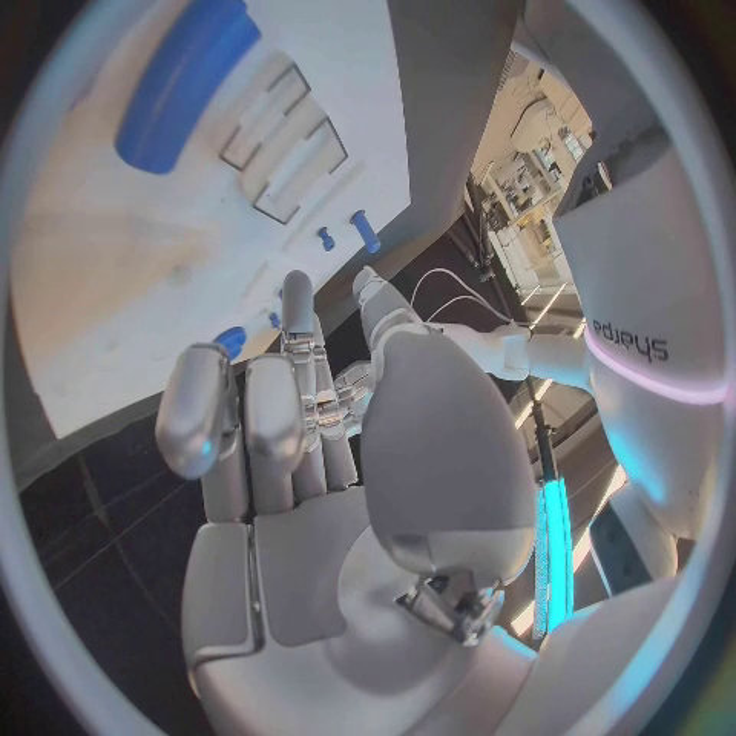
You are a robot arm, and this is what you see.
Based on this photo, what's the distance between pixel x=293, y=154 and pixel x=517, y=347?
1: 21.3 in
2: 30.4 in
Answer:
1: 21.3 in
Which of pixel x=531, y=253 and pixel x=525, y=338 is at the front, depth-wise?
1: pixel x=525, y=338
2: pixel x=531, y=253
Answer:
1: pixel x=525, y=338
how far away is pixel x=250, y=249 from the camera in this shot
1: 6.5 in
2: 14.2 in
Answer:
1: 6.5 in
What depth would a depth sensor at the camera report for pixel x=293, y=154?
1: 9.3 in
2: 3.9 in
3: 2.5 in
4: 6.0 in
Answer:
2: 3.9 in
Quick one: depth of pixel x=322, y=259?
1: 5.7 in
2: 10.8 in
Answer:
2: 10.8 in
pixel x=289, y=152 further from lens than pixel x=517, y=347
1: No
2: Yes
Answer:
1: No
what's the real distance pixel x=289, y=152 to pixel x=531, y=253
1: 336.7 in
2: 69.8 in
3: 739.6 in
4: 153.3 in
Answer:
4: 153.3 in
